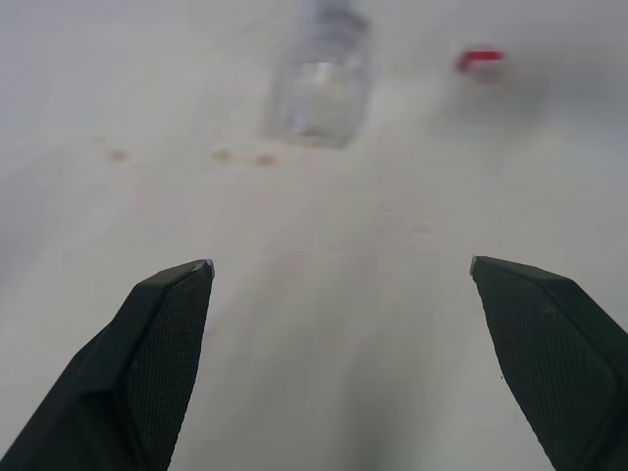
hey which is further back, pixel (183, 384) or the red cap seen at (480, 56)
red cap seen at (480, 56)
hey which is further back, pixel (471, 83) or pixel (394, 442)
pixel (471, 83)
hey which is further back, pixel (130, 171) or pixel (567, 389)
pixel (130, 171)
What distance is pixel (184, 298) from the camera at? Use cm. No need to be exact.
8
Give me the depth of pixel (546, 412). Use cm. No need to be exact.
7
